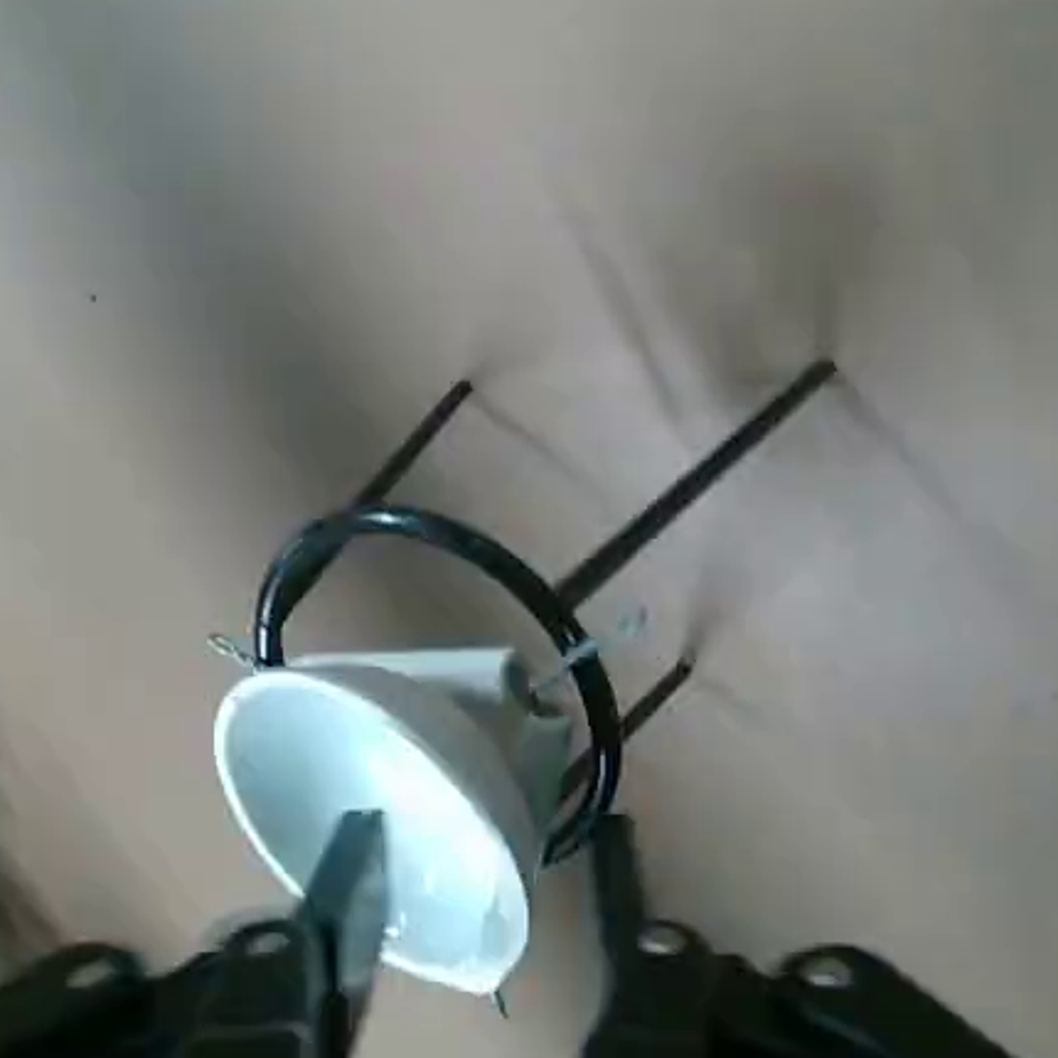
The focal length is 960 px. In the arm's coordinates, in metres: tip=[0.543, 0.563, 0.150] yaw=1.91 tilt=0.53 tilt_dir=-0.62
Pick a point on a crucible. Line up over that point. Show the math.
Crucible: pixel (446, 845)
Where the gripper would land: (519, 816)
Offset right in the picture ≈ -0.011 m
Offset up in the picture ≈ -0.005 m
Picture right, in the arm's axes = (cos(yaw), sin(yaw)) = (cos(1.91), sin(1.91)) = (-0.333, 0.943)
Picture up, in the arm's axes = (-sin(yaw), cos(yaw)) = (-0.943, -0.333)
Move = offset right × picture right + offset up × picture up = -0.011 × (-0.333, 0.943) + (-0.005) × (-0.943, -0.333) = (0.008, -0.009) m
New position = tip + move = (0.543, 0.563) + (0.008, -0.009) = (0.551, 0.554) m
Length of the move = √(0.008² + (-0.009)²) = 0.012 m
Lined up before the move (within 0.02 m)? 0.012 < 0.02, so yes
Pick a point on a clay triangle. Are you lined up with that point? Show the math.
Clay triangle: pixel (579, 655)
Where the gripper would land: (519, 816)
Offset right in the picture ≈ 0.005 m
Offset up in the picture ≈ 0.025 m
Picture right, in the arm's axes = (cos(yaw), sin(yaw)) = (cos(1.91), sin(1.91)) = (-0.333, 0.943)
Picture up, in the arm's axes = (-sin(yaw), cos(yaw)) = (-0.943, -0.333)
Move = offset right × picture right + offset up × picture up = 0.005 × (-0.333, 0.943) + 0.025 × (-0.943, -0.333) = (-0.025, -0.004) m
New position = tip + move = (0.543, 0.563) + (-0.025, -0.004) = (0.518, 0.559) m
Length of the move = √((-0.025)² + (-0.004)²) = 0.025 m
Lined up (within 0.02 m)? 0.025 ≥ 0.02, so no
